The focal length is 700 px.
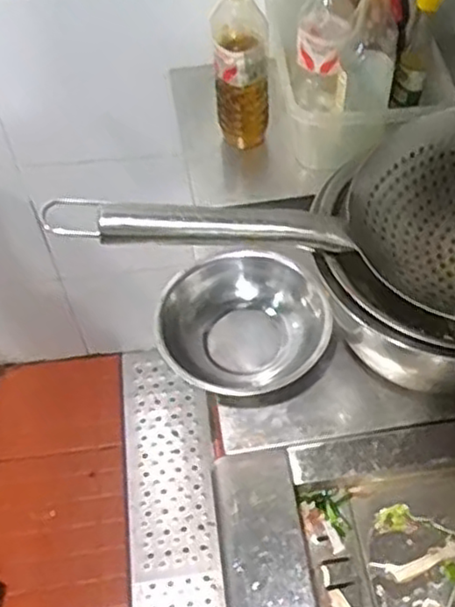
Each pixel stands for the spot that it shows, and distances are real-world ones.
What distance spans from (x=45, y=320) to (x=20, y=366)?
0.169 meters

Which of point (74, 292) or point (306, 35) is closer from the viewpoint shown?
point (306, 35)

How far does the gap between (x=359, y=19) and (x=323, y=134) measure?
5.68 inches

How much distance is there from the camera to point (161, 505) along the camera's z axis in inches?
61.30

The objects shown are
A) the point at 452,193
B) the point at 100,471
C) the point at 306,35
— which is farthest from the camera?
the point at 100,471

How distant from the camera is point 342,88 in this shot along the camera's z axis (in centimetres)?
91.7

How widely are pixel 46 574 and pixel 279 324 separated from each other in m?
0.959

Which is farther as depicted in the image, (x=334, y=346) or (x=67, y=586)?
(x=67, y=586)

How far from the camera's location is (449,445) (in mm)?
765

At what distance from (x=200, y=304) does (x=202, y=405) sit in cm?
88.5

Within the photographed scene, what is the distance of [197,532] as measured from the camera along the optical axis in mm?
1515

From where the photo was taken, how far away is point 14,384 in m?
1.738

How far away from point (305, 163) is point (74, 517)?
0.970 meters

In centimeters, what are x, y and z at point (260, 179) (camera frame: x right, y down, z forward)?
(5.0, -17.7, 103.4)

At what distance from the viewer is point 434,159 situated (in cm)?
75.5

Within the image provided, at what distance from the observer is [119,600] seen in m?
1.421

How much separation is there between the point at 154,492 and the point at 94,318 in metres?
0.437

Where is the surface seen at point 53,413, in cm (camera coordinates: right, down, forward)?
(-41.5, 26.7, 171.5)

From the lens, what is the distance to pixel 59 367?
1780 millimetres

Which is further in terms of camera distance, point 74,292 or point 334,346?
point 74,292

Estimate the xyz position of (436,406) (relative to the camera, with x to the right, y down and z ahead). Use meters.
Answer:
(0.231, 0.114, 0.755)

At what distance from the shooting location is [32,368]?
176.6cm

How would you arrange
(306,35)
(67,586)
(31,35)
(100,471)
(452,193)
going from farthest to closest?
(100,471) > (67,586) > (31,35) > (306,35) > (452,193)
